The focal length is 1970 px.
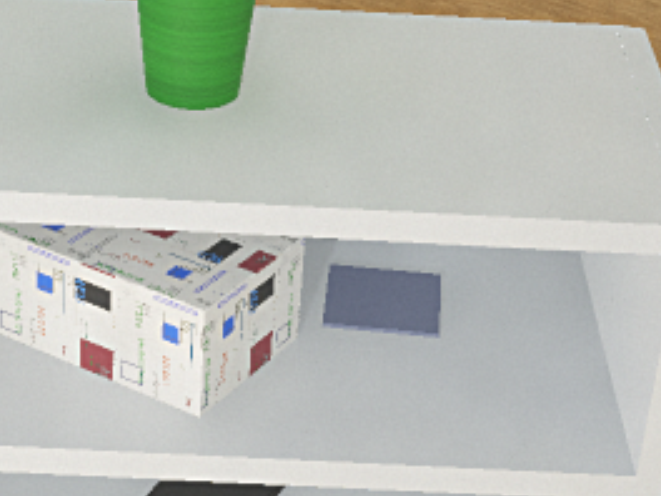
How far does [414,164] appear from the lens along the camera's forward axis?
1.020m

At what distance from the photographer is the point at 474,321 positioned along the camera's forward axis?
46.60 inches

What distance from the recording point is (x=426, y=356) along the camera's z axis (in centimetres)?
114.6

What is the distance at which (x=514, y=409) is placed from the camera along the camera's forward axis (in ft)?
3.628

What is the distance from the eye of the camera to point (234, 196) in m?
0.976

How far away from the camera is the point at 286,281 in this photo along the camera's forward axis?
1.117 meters
